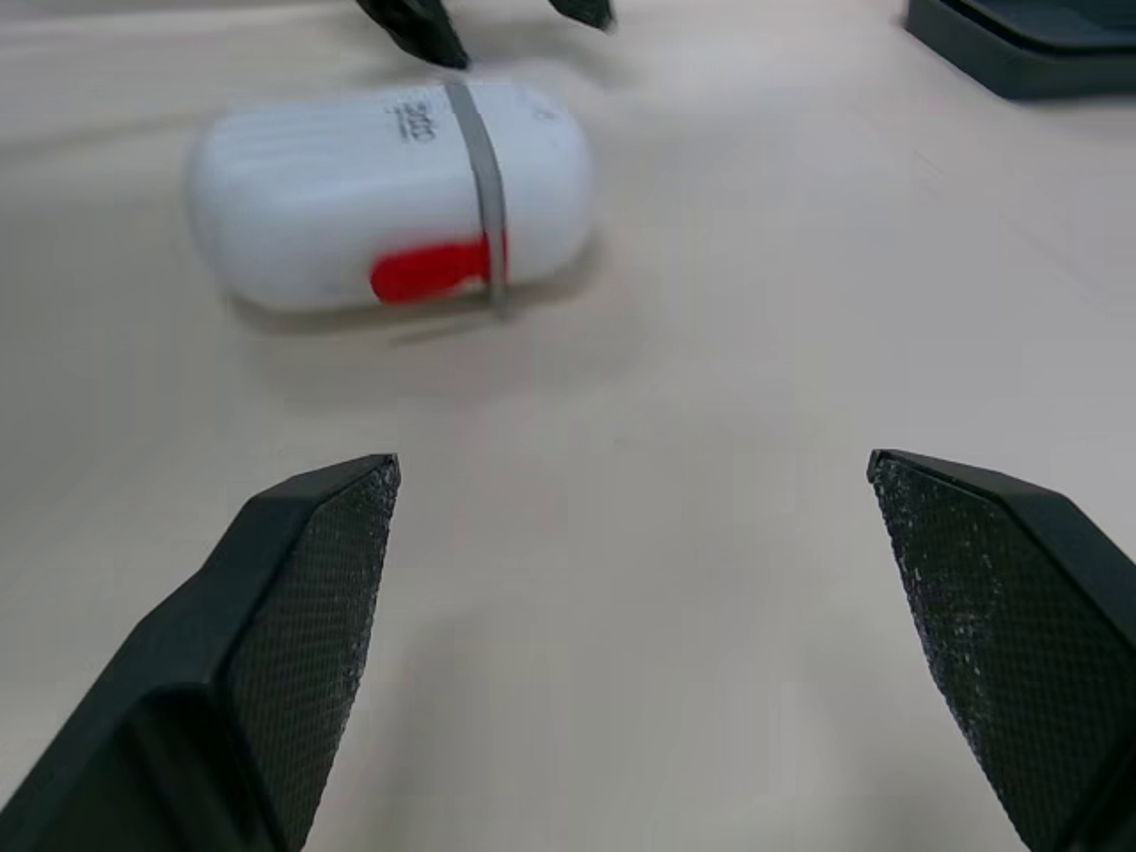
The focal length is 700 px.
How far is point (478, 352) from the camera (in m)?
0.176
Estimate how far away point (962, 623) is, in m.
0.079
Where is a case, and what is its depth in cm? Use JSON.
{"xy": [393, 190], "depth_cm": 17.0}
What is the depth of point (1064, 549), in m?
0.066
